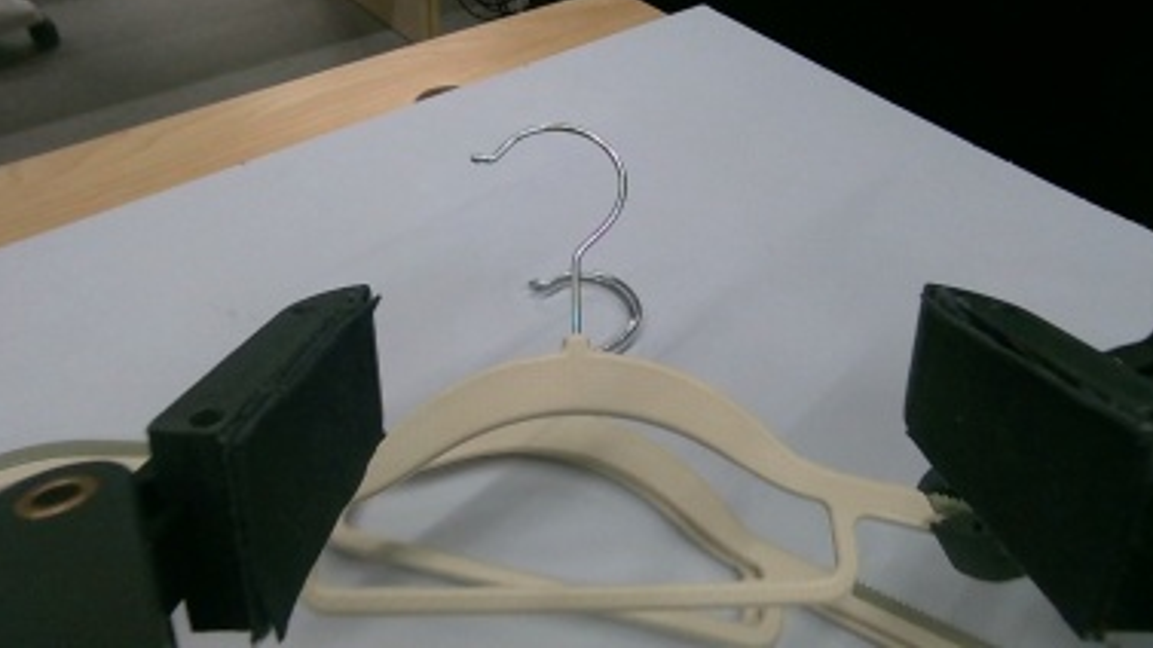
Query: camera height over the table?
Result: roughly 23.0 centimetres
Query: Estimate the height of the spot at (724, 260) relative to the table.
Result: roughly 0.0 centimetres
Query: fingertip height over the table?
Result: roughly 14.5 centimetres
